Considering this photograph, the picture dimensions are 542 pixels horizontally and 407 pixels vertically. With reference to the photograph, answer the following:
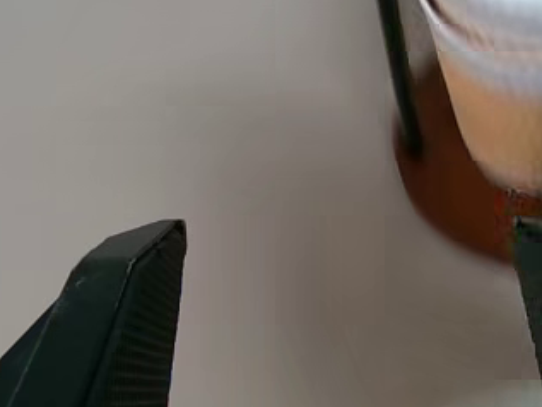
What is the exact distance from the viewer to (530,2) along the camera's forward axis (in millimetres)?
146

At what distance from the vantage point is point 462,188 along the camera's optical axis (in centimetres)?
23.9

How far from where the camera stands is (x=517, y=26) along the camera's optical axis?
0.151m

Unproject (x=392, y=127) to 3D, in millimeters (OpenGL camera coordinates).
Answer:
(46, 29, -257)

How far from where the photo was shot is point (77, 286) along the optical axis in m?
0.075

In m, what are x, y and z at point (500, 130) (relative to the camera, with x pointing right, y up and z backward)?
(0.067, 0.021, -0.197)

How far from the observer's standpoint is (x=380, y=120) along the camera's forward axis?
0.259m

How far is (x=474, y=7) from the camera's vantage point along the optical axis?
0.511 ft

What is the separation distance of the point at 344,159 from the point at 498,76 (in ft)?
0.302

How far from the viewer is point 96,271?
78mm

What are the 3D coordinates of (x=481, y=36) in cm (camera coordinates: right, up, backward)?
(5.1, 4.1, -16.2)

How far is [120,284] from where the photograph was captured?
75 mm

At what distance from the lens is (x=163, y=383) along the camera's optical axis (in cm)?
8.7
